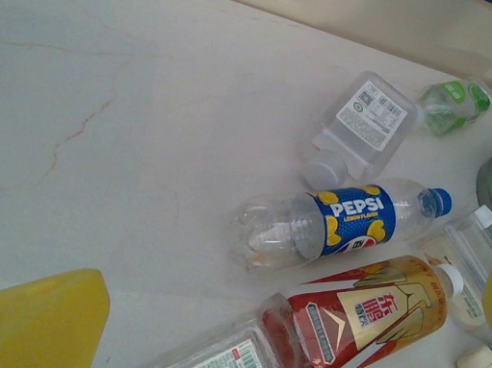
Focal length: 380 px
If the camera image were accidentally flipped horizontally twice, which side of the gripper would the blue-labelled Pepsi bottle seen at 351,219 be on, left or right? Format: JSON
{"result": "right"}
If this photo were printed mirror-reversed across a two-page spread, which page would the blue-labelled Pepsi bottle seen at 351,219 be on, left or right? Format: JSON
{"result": "left"}
